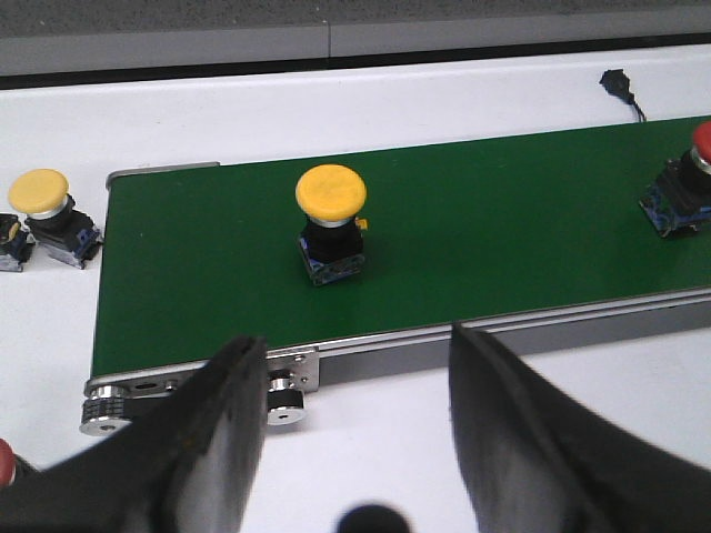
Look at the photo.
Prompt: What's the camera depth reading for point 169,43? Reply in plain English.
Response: 52.4 centimeters or so.

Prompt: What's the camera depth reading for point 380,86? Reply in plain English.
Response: 55.4 centimeters or so.

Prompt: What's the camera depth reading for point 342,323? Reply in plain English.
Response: 33.0 centimeters or so.

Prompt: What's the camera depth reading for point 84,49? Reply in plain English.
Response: 51.4 centimeters or so.

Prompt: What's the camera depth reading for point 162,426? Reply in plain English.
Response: 7.8 centimeters or so.

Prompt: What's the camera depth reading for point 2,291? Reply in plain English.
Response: 40.9 centimeters or so.

